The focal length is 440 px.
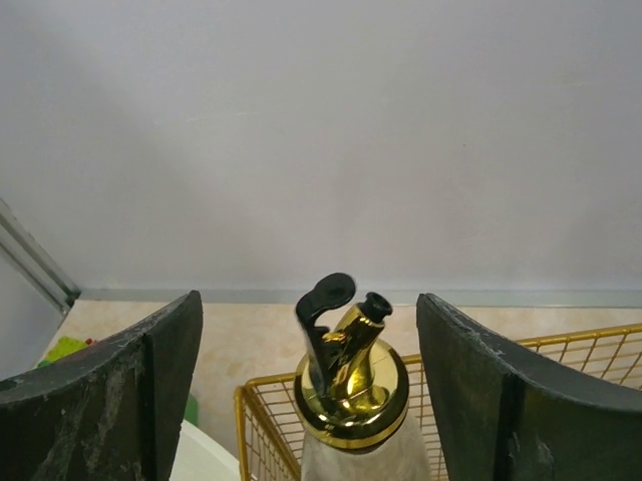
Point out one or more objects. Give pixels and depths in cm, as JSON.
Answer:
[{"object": "back wall", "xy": [397, 120], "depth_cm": 38.2}]

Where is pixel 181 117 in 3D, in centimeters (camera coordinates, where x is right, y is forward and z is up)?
(-13.1, 40.6, 11.5)

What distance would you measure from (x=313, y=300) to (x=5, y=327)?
614 millimetres

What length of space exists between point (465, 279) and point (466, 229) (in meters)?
0.08

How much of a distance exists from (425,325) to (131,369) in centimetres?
8.7

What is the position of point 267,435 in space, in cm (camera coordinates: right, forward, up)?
(-3.0, 24.0, -10.9)

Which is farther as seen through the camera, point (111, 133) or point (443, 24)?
point (111, 133)

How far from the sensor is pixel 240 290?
57.8 centimetres

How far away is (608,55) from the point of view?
0.32 metres

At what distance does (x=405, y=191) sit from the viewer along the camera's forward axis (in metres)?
0.43

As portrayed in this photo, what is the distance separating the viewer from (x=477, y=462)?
9.4 cm

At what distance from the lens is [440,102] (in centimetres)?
36.5

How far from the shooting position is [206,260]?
0.55 meters

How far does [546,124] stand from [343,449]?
34.3 cm

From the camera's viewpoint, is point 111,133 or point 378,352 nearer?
point 378,352

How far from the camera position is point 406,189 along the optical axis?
0.43 m

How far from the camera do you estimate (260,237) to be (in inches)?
20.05

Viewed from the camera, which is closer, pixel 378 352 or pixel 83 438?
pixel 83 438
